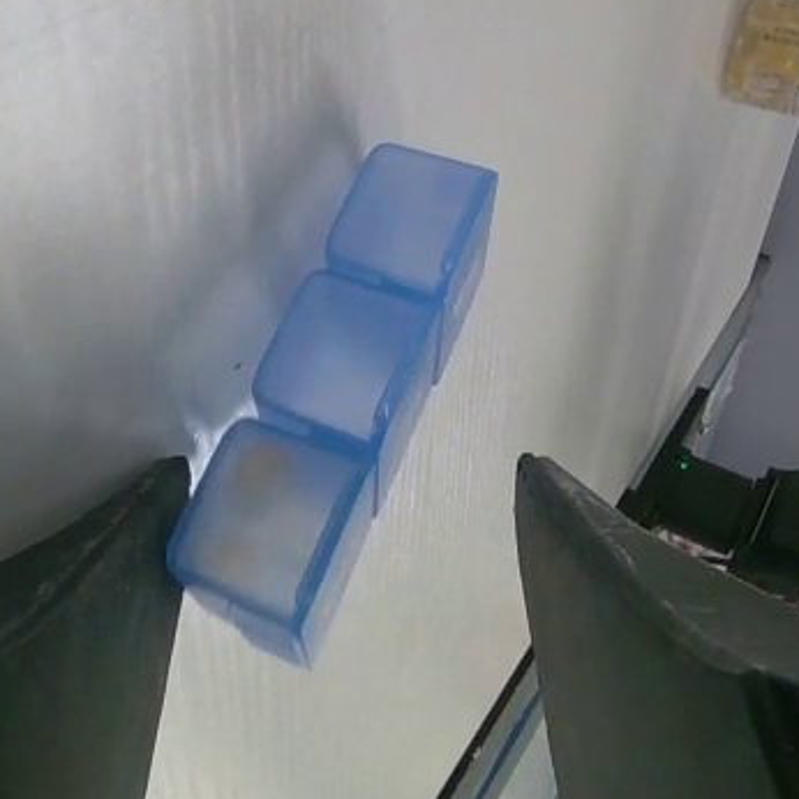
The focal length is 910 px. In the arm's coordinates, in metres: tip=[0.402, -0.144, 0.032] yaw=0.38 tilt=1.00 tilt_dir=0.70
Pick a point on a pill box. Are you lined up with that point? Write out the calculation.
Pill box: pixel (409, 232)
Spot straight below the gripper: (347, 474)
Offset right in the picture ≈ 0.027 m
Offset up in the picture ≈ 0.031 m
Picture right, in the arm's axes = (cos(yaw), sin(yaw)) = (cos(0.38), sin(0.38)) = (0.929, 0.371)
Picture up, in the arm's axes = (-sin(yaw), cos(yaw)) = (-0.371, 0.929)
Move = offset right · picture right + offset up · picture up = 0.027 · (0.929, 0.371) + 0.031 · (-0.371, 0.929) = (0.014, 0.039) m
Target = tip + move = (0.402, -0.144) + (0.014, 0.039) = (0.416, -0.105) m
Distance to move = √(0.014² + 0.039²) = 0.041 m
Lined up (within 0.02 m)? 0.041 ≥ 0.02, so no
